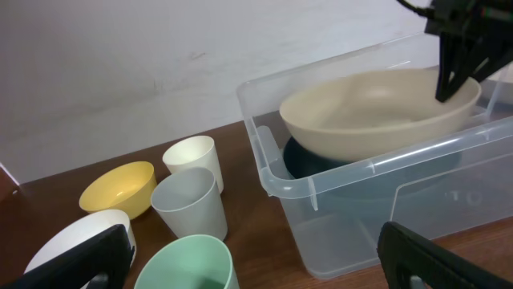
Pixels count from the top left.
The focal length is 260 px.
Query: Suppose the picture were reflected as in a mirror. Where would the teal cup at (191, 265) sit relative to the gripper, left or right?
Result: right
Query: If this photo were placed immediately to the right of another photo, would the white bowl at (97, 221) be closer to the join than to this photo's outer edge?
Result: yes
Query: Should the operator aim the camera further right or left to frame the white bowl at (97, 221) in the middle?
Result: left
